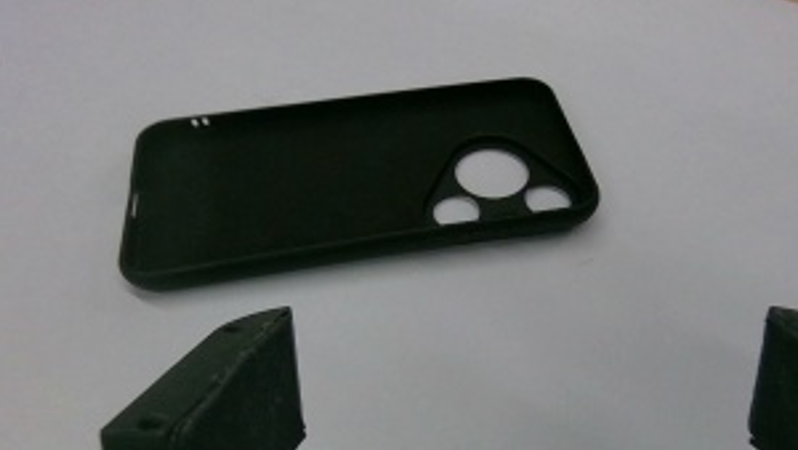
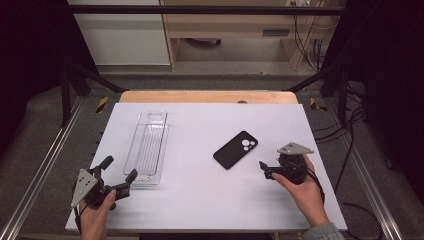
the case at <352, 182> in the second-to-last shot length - 17 cm
